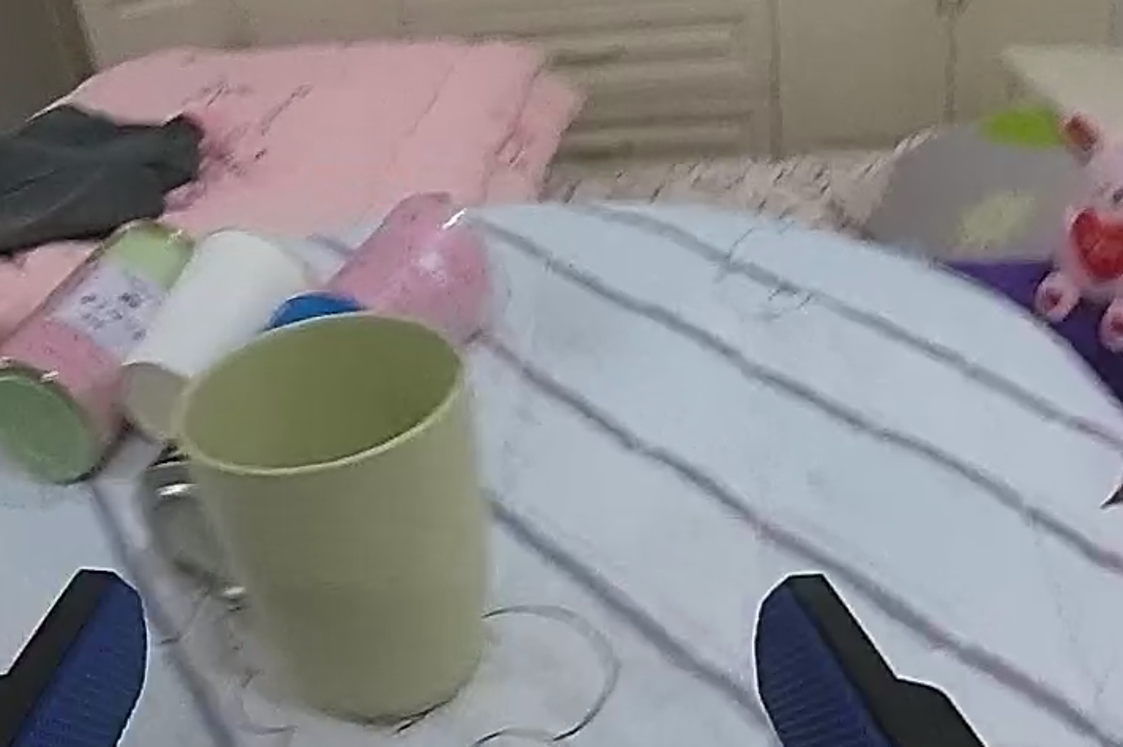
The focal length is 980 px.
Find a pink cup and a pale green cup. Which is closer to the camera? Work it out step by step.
Pink cup: at (425, 262), depth ≈ 41.8 cm
Pale green cup: at (354, 561), depth ≈ 23.5 cm
Comparison: 23.5 < 41.8
Closer to the camera: pale green cup
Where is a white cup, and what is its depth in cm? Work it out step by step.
Position in the image: (240, 276)
Edge pixels: (121, 405), (273, 242)
Size in the image = √((273 - 121)² + (405 - 242)²) = 223 px
Real size ≈ 9.9 cm
Depth = focal length · real size / size in the image = 980 · 9.9 / 223 = 43.5 cm
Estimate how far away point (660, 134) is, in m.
2.08
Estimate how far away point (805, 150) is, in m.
2.02
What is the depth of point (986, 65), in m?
1.82
